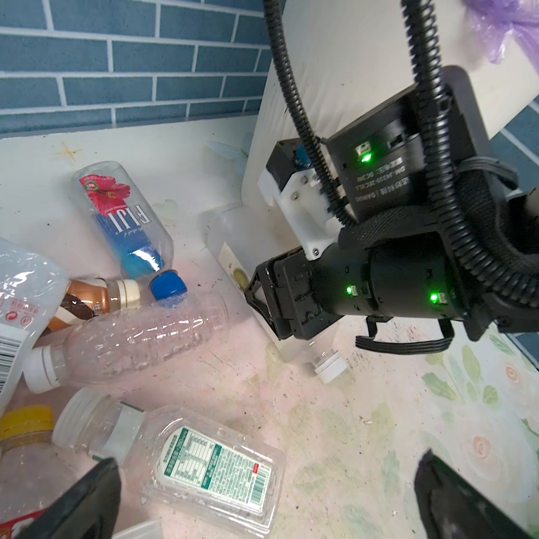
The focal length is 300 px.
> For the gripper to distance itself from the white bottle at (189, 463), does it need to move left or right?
right
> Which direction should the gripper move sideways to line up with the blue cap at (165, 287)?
left
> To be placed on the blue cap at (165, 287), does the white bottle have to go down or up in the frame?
up
